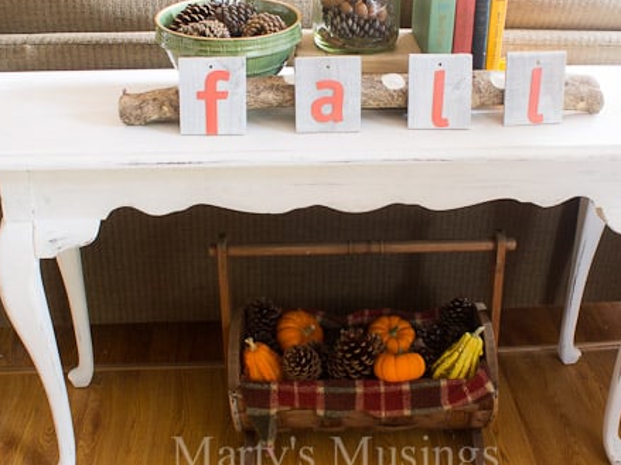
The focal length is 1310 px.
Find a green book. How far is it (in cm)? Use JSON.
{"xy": [433, 7], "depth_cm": 249.1}
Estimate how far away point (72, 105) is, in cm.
250.8
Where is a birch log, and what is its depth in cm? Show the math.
Location: (368, 96)
Endpoints: (118, 105), (597, 88)
Size in the image = sqrt((597 - 118)**2 + (105 - 88)**2) = 479 px
Real size ~ 89.0 cm
Distance from the camera = focal length * real size / size in the image = 1310 * 89.0 / 479 = 243.4 cm
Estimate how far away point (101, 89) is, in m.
2.585
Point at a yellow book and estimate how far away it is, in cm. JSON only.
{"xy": [495, 21], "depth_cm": 250.5}
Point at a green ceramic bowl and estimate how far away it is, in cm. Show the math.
Location: (236, 45)
Endpoints: (156, 36), (299, 40)
Size in the image = sqrt((299 - 156)**2 + (40 - 36)**2) = 143 px
Real size ~ 26.8 cm
Distance from the camera = focal length * real size / size in the image = 1310 * 26.8 / 143 = 245.5 cm
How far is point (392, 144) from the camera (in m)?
2.364
